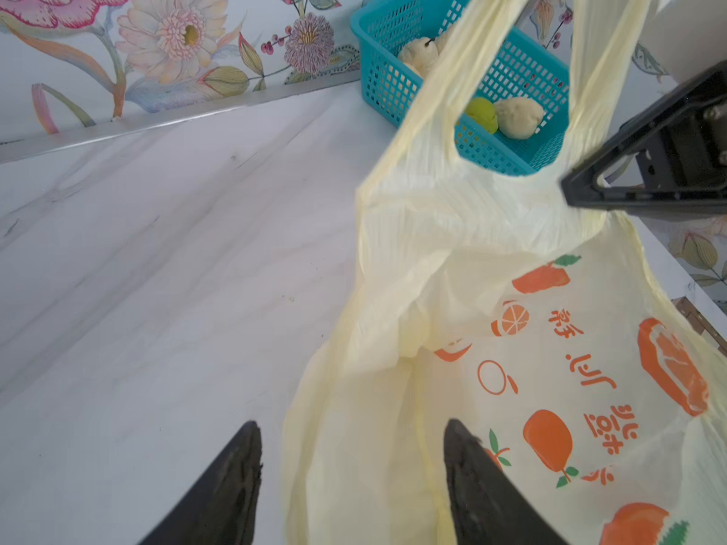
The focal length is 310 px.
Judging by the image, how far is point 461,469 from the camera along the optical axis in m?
0.08

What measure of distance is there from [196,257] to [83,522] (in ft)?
0.74

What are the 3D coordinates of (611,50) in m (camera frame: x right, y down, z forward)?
(0.111, -0.093, 0.138)

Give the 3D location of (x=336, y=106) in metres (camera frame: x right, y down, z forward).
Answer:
(-0.043, -0.245, 0.474)

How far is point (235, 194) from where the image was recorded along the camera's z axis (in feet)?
1.24

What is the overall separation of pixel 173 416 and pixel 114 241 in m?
0.18

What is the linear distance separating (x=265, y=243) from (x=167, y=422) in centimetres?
19.3

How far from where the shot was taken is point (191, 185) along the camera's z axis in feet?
1.20

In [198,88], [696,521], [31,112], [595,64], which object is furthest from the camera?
[198,88]

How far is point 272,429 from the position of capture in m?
0.30

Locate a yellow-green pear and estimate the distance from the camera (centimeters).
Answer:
(482, 112), 46.2 centimeters

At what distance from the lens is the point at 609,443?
209 millimetres

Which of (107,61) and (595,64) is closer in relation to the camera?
(595,64)

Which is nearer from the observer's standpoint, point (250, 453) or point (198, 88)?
point (250, 453)

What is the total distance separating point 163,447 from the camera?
0.27 m

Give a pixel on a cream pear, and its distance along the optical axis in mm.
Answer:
(519, 118), 496 mm

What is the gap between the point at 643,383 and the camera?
0.662 ft

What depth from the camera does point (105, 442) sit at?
0.26m

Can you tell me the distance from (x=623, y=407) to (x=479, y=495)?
8.08 inches
